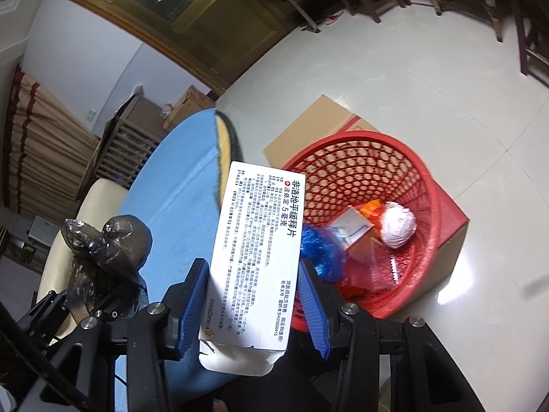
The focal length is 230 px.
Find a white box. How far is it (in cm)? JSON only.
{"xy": [245, 329], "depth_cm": 10.0}
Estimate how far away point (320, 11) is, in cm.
176.4
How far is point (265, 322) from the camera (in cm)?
10.1
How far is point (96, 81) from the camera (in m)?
2.054
